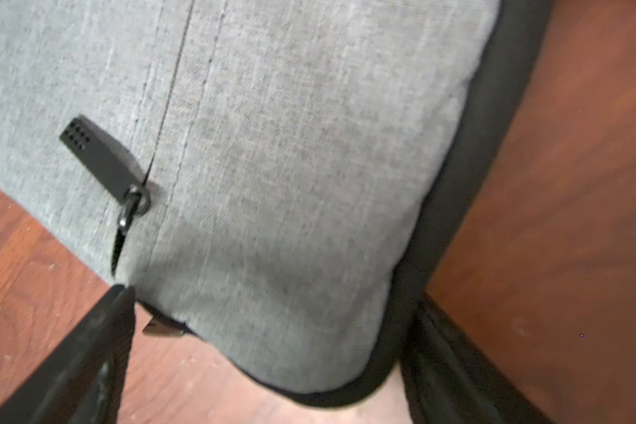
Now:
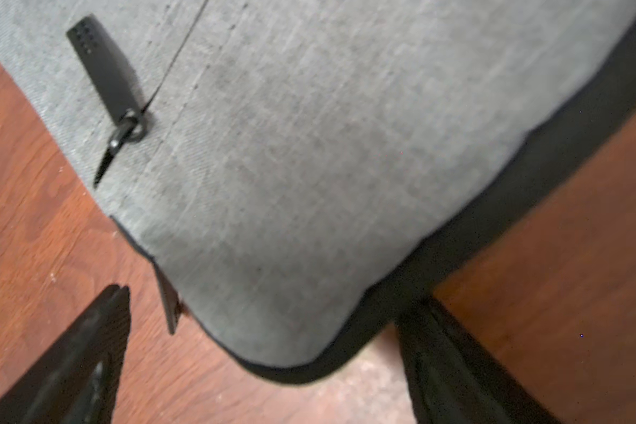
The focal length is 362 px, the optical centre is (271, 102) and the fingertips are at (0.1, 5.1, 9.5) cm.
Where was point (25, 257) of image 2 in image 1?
out of view
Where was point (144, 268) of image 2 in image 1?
[78, 296]
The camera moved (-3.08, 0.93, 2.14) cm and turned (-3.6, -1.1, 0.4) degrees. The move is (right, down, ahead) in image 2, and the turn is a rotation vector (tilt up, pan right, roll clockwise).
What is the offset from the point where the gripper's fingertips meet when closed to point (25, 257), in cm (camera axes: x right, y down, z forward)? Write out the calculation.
Same point in image 1: out of view, so can't triangulate
Depth ≈ 16.6 cm
Right of the camera ≈ -11.3 cm
Down from the camera ≈ 6.6 cm
From the fingertips = (right, down, depth) - fingertips = (-11.3, 6.6, 16.6) - (0.1, 5.1, 9.5) = (-11.4, 1.5, 7.1) cm
Between the fingers? no
